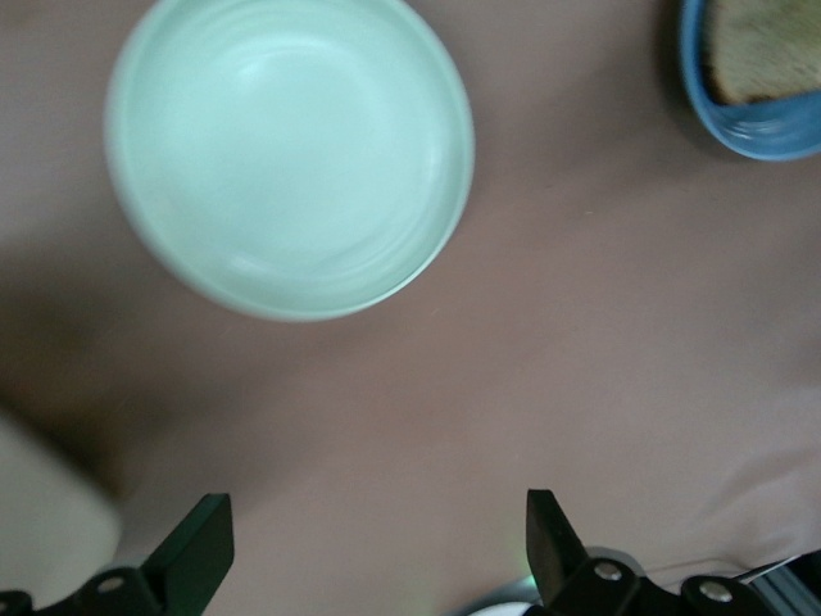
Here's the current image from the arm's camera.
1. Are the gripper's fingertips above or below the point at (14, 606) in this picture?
Above
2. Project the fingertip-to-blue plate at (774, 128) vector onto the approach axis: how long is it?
20.6 centimeters
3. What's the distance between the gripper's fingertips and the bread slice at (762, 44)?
35.5 centimeters
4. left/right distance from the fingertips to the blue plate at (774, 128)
26.8 centimeters to the right
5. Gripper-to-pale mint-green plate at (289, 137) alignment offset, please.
6.5 centimeters to the left; 15.5 centimeters up
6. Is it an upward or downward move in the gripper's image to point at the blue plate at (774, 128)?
Up
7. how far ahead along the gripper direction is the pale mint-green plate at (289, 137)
14.5 centimeters
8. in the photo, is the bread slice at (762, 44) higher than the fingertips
Yes
